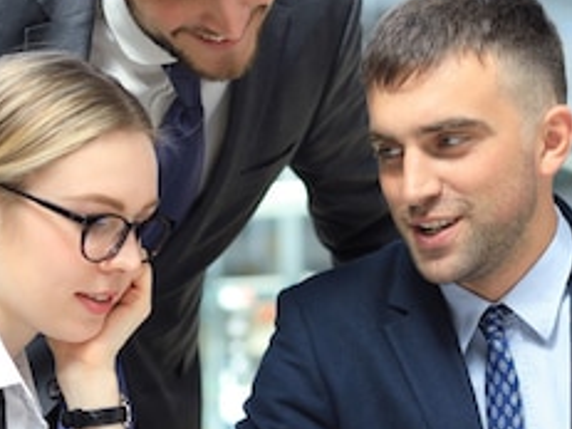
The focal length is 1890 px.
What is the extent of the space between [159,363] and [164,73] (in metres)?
0.54

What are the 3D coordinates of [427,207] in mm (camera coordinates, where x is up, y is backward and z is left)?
(8, -2035, -152)

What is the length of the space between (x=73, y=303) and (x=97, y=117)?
178 mm

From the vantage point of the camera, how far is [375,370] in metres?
2.05

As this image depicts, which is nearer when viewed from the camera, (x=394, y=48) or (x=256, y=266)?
(x=394, y=48)

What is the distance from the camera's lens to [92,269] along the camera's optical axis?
71.2 inches

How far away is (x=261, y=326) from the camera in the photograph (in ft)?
19.6

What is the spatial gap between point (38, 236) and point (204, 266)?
0.91 metres

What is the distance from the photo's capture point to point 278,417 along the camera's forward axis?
2065mm

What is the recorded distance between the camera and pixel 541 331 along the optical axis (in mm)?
2053

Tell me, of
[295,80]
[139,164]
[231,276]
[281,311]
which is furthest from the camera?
[231,276]

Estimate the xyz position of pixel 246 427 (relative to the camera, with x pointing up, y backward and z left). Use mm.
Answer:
(-233, -2080, 43)

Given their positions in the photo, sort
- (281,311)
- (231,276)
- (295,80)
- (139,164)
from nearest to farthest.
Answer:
(139,164), (281,311), (295,80), (231,276)

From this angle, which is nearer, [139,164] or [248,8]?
[139,164]

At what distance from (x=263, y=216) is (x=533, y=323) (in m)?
3.94

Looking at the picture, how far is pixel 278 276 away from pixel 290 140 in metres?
3.55

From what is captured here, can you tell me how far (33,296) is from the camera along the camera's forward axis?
1796 mm

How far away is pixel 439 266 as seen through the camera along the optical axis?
202 centimetres

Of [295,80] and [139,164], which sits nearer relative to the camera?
[139,164]

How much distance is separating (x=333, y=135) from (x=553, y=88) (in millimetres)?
630

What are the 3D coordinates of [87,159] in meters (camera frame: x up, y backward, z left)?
(0.05, -1.80, 0.18)

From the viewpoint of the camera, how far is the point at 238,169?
2.54m

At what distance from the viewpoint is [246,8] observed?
2.16 m
